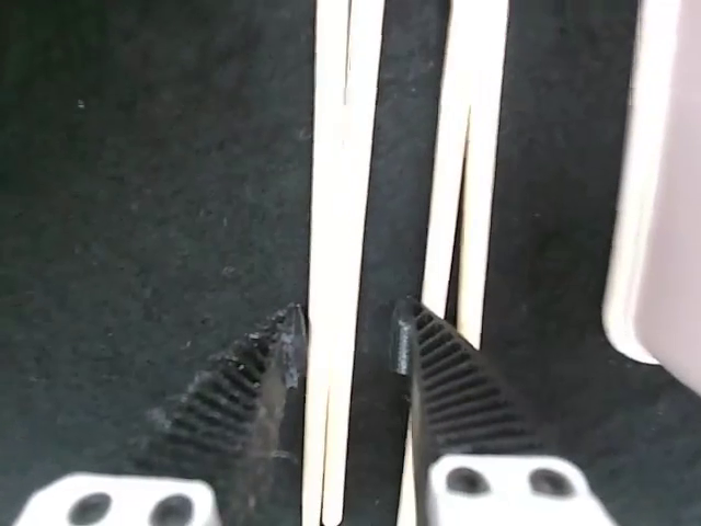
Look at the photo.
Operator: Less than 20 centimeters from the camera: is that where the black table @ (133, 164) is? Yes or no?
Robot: yes
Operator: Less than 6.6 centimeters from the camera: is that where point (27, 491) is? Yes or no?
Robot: no
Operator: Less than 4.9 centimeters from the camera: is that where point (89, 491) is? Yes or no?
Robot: no
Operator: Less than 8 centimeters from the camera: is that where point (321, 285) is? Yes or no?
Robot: no
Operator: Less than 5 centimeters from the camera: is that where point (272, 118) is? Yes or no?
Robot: no
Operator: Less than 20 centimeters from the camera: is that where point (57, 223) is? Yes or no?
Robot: yes
